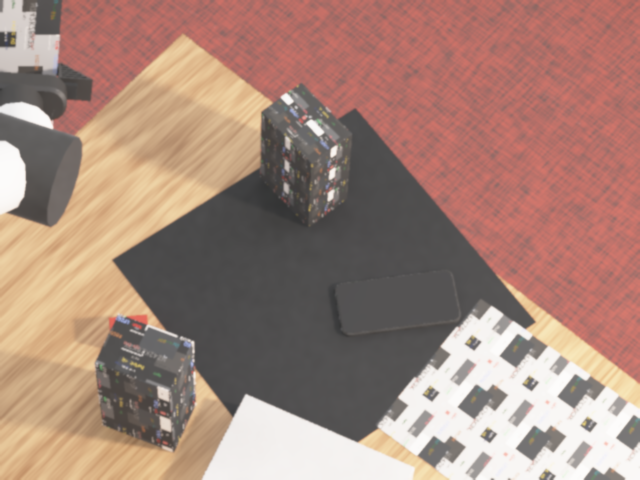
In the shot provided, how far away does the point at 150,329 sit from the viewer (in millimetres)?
2635

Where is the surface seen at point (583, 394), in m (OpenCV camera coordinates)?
(0.311, 0.183, 2.808)

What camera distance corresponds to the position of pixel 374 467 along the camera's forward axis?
2.719 m

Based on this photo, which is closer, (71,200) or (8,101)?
(8,101)

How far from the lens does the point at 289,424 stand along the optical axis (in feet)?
8.992

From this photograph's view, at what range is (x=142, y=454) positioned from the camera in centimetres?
275.9

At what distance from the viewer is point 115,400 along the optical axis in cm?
268.8

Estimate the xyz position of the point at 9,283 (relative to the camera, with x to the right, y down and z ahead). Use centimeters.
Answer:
(-37.3, 5.2, 285.4)

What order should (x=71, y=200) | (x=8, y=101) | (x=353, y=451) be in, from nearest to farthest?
(x=8, y=101) → (x=353, y=451) → (x=71, y=200)

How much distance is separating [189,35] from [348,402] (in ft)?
4.572

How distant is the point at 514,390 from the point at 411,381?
12.2 centimetres

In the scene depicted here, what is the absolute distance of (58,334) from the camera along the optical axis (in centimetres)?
282.6

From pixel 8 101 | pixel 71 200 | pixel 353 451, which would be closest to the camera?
pixel 8 101

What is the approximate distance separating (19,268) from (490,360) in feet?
1.891

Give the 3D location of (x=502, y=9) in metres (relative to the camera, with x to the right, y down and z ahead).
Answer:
(0.314, -0.397, 4.095)

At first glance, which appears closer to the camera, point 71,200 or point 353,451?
point 353,451

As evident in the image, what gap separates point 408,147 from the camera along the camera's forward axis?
396.6cm

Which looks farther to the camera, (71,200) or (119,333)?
(71,200)

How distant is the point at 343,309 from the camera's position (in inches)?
111.84

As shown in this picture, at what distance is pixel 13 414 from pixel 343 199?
1.580 feet

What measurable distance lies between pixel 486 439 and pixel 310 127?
419 millimetres

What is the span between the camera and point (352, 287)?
2.854 metres

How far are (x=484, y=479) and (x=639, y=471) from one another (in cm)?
18.1
